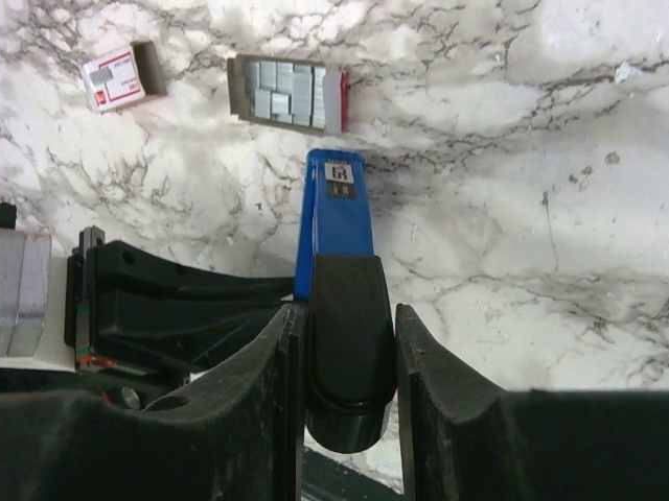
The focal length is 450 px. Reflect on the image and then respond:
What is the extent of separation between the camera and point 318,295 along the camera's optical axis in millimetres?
140

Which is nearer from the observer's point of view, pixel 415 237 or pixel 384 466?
pixel 415 237

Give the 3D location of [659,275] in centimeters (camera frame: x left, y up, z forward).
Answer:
(-15.5, -1.2, 20.4)

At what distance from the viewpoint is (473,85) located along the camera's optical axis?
0.224 meters

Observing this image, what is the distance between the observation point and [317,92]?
0.265 meters

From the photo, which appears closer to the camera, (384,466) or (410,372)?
(410,372)

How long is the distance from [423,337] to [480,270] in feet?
0.530

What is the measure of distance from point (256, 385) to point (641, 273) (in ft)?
0.680

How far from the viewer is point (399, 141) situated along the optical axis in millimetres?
256

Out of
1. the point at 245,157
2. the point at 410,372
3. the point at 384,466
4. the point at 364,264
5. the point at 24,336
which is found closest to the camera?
the point at 410,372

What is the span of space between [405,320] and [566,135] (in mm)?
148

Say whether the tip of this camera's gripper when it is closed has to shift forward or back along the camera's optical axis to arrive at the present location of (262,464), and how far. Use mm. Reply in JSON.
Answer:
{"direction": "back", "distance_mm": 77}

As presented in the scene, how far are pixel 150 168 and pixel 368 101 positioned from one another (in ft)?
0.698

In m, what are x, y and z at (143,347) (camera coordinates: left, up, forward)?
(0.099, -0.050, 0.243)

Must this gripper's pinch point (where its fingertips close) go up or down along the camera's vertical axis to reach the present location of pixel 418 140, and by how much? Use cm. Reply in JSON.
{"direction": "up", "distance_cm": 8.1}

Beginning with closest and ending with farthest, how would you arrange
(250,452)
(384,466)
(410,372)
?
(250,452)
(410,372)
(384,466)

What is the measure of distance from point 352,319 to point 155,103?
0.292 m

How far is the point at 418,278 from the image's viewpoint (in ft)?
0.912

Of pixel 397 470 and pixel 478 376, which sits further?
pixel 397 470

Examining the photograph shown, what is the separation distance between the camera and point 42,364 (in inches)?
8.27

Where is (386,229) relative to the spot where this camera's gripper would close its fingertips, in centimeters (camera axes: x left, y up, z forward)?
(-2.6, 3.3, 13.0)

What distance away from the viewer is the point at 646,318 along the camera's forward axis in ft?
0.698

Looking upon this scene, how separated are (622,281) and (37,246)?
0.864 feet

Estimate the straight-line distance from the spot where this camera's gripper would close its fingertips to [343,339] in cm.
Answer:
1.8

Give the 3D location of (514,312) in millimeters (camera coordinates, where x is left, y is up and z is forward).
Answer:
(-103, -35, 250)

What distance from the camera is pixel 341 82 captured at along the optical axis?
0.827 ft

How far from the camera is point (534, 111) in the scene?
212 mm
